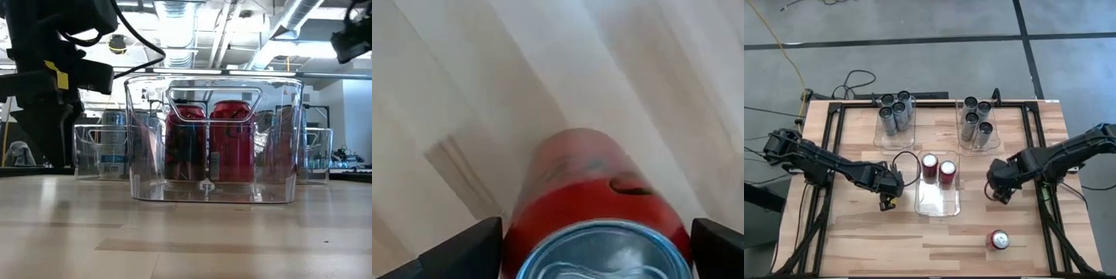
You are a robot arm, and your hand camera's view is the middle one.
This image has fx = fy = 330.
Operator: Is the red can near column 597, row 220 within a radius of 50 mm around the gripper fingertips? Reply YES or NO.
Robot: YES.
